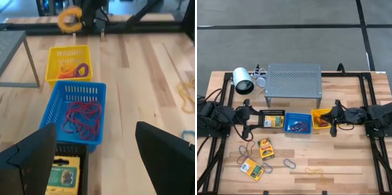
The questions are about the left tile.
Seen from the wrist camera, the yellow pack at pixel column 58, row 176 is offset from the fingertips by 51 millimetres left.
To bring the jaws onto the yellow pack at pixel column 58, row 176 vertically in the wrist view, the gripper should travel 169 millimetres down.
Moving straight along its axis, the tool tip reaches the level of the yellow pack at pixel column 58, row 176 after 138 millimetres.
